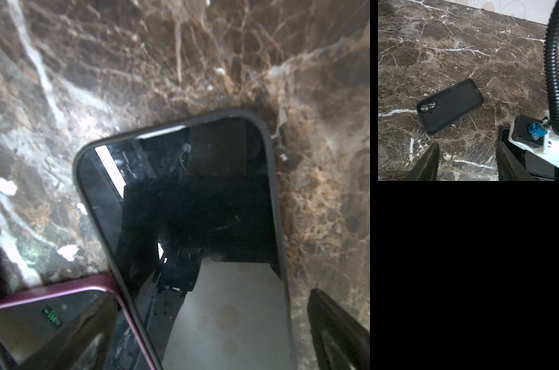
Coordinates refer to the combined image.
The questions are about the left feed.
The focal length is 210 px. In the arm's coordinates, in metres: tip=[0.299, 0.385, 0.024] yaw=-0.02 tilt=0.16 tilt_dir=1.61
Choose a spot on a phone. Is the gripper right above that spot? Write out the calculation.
Phone: pixel (188, 208)
Where the gripper would land: (209, 283)
Offset right in the picture: about -0.010 m
Offset up in the picture: about 0.039 m
Picture right, in the arm's axes = (cos(yaw), sin(yaw)) = (cos(-0.02), sin(-0.02)) = (1.000, -0.020)
Picture up, in the arm's axes = (-sin(yaw), cos(yaw)) = (0.020, 1.000)
Move = offset right * picture right + offset up * picture up = -0.010 * (1.000, -0.020) + 0.039 * (0.020, 1.000) = (-0.009, 0.039) m
Goal = tip + move = (0.299, 0.385) + (-0.009, 0.039) = (0.290, 0.424) m
Distance to move = sqrt((-0.009)^2 + 0.039^2) = 0.040 m
Lined up (within 0.02 m)? 0.040 >= 0.02, so no
